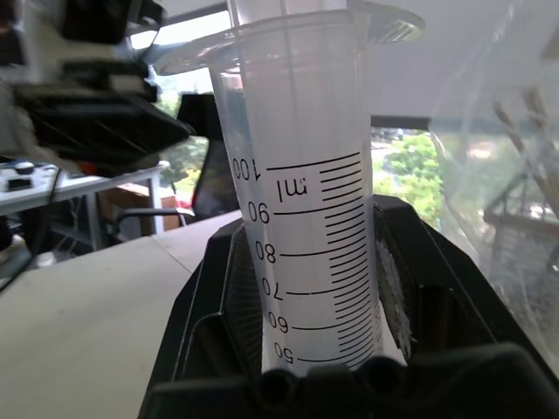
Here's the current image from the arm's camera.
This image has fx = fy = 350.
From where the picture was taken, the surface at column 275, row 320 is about 90 mm away.
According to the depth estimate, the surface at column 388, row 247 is 77 mm from the camera.
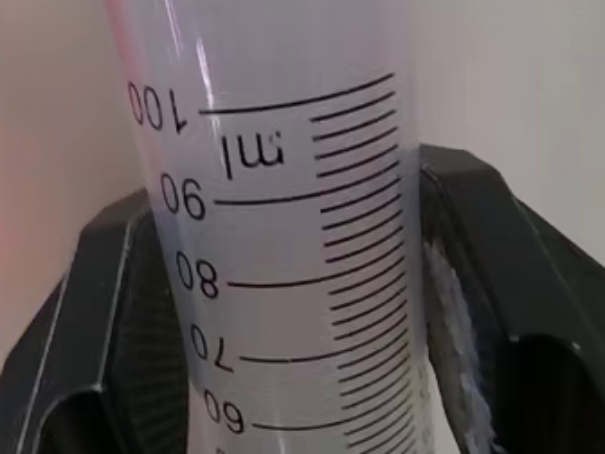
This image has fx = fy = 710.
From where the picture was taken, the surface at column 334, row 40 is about 69 mm away.
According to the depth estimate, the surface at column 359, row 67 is 71 mm from the camera.
